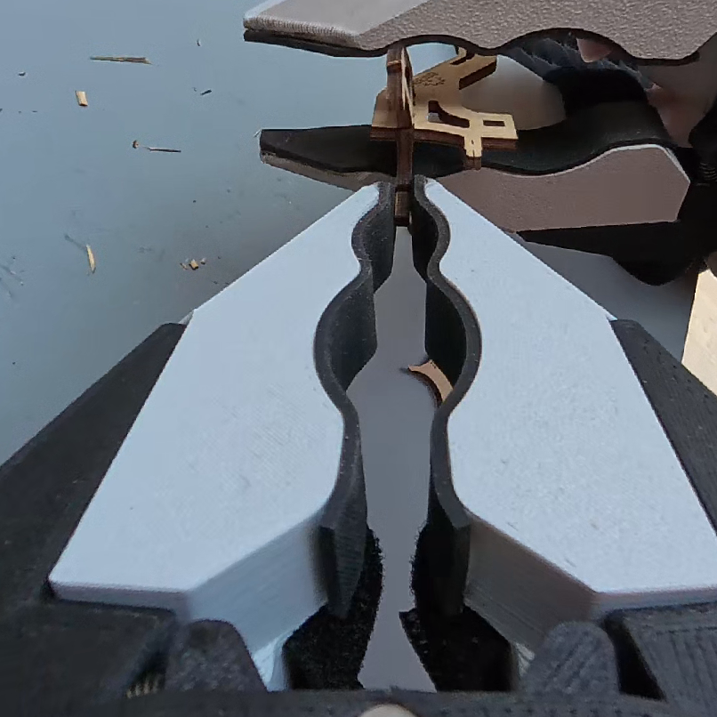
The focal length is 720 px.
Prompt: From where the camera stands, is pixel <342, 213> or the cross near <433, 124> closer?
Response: pixel <342, 213>

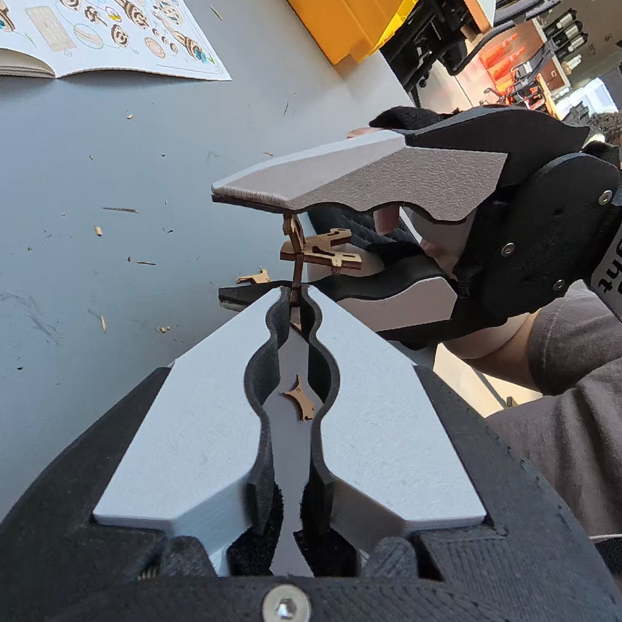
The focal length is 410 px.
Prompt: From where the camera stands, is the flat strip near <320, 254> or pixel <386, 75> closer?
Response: flat strip near <320, 254>

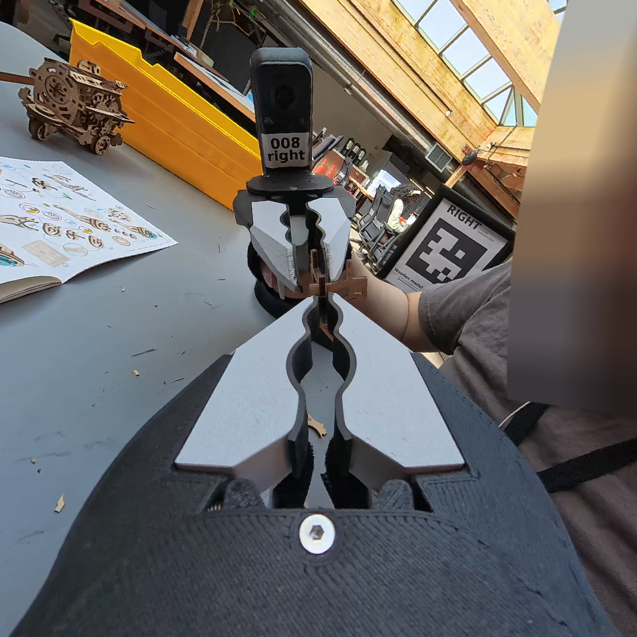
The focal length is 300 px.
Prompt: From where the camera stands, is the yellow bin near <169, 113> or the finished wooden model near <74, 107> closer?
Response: finished wooden model

